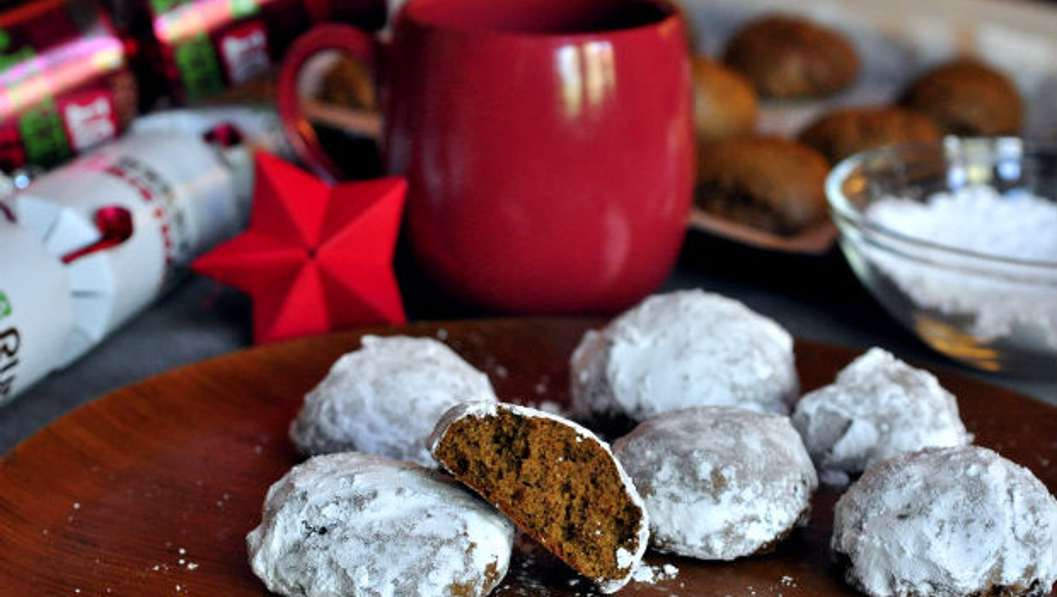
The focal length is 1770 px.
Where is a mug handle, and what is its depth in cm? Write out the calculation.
Pixel: (292, 98)
Opposite edges: (299, 157), (338, 24)
Size in the image = √((338 - 299)² + (157 - 24)²) = 139 px
Real size ≈ 4.1 cm
Distance = focal length × real size / size in the image = 1770 × 4.1 / 139 = 52.2 cm
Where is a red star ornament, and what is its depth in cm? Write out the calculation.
Pixel: (314, 253)
Opposite edges: (195, 270), (396, 237)
Size in the image = √((396 - 195)² + (270 - 237)²) = 204 px
Real size ≈ 5.7 cm
Distance = focal length × real size / size in the image = 1770 × 5.7 / 204 = 49.5 cm
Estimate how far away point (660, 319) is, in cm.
44.6
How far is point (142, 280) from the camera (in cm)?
50.4
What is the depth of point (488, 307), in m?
0.514
